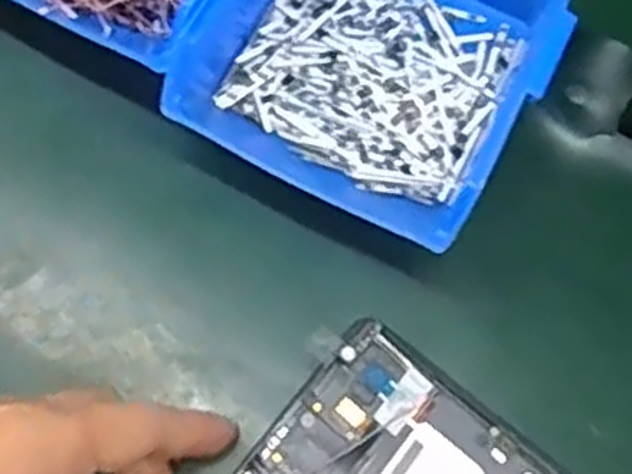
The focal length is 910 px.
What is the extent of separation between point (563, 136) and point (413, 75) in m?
0.070

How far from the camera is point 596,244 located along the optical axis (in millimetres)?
379

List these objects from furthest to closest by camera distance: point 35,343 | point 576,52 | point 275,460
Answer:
point 576,52 > point 35,343 > point 275,460

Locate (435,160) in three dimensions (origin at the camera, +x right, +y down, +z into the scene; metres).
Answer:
(0.050, -0.032, 0.378)

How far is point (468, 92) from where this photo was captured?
387 millimetres

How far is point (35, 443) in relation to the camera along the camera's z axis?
25.6cm

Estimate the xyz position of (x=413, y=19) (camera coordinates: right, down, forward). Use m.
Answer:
(0.044, -0.097, 0.400)

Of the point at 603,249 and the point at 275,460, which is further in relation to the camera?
the point at 603,249

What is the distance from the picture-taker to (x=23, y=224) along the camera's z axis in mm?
371

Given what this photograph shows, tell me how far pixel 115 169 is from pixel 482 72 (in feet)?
0.530

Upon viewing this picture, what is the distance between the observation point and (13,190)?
37.5 cm

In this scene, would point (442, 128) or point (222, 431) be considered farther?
point (442, 128)

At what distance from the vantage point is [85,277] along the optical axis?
14.47 inches

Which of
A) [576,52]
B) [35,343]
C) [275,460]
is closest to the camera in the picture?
[275,460]

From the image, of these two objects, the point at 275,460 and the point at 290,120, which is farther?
the point at 290,120

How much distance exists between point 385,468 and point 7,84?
22.2 centimetres

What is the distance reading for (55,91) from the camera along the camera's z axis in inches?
15.24

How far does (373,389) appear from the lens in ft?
1.076

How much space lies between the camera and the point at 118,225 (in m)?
0.375

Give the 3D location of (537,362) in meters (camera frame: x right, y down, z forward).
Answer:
(0.088, 0.049, 0.368)

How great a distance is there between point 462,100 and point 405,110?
0.026 meters

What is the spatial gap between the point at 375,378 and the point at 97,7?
0.610ft

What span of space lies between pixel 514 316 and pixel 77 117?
0.200 metres
